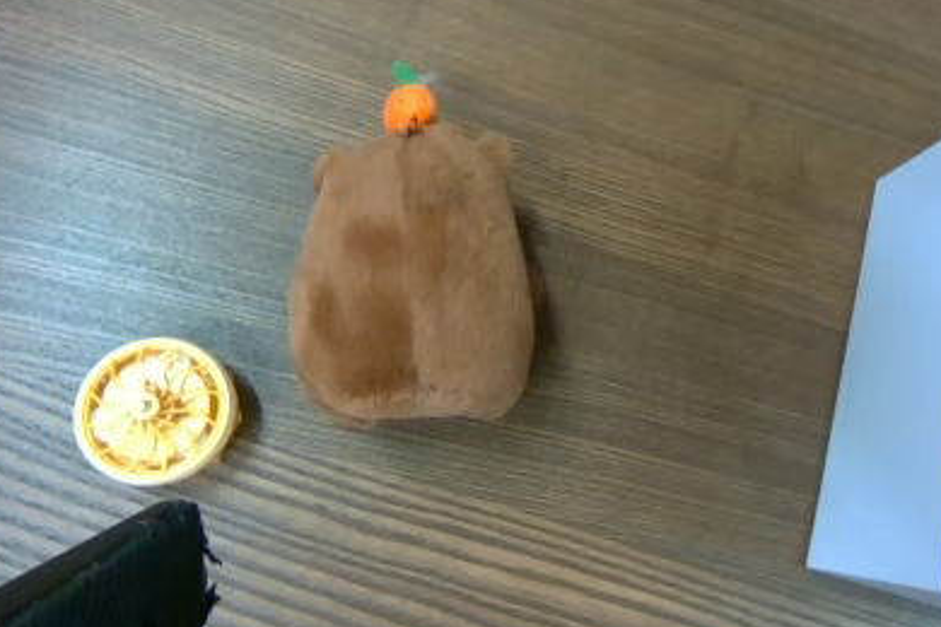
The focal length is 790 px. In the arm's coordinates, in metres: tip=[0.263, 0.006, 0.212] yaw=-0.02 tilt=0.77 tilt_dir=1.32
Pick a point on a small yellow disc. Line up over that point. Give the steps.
Small yellow disc: at (158, 411)
Where the gripper would land: (456, 512)
Gap right in the picture ≈ -0.107 m
Gap up in the picture ≈ 0.034 m
Picture right, in the arm's axes = (cos(yaw), sin(yaw)) = (cos(-0.02), sin(-0.02)) = (1.000, -0.020)
Picture up, in the arm's axes = (-sin(yaw), cos(yaw)) = (0.020, 1.000)
Move = gap right × picture right + gap up × picture up = -0.107 × (1.000, -0.020) + 0.034 × (0.020, 1.000) = (-0.106, 0.036) m
Goal = tip + move = (0.263, 0.006) + (-0.106, 0.036) = (0.157, 0.042) m
Distance to move = √((-0.106)² + 0.036²) = 0.112 m
Already lined up (within 0.02 m)? 0.112 ≥ 0.02, so no
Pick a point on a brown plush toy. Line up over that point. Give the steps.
Brown plush toy: at (411, 276)
Where the gripper would land: (456, 512)
Gap right in the picture ≈ -0.023 m
Gap up in the picture ≈ 0.073 m
Picture right, in the arm's axes = (cos(yaw), sin(yaw)) = (cos(-0.02), sin(-0.02)) = (1.000, -0.020)
Picture up, in the arm's axes = (-sin(yaw), cos(yaw)) = (0.020, 1.000)
Move = gap right × picture right + gap up × picture up = -0.023 × (1.000, -0.020) + 0.073 × (0.020, 1.000) = (-0.022, 0.073) m
Goal = tip + move = (0.263, 0.006) + (-0.022, 0.073) = (0.241, 0.079) m
Distance to move = √((-0.022)² + 0.073²) = 0.076 m
Already lined up (within 0.02 m)? 0.076 ≥ 0.02, so no
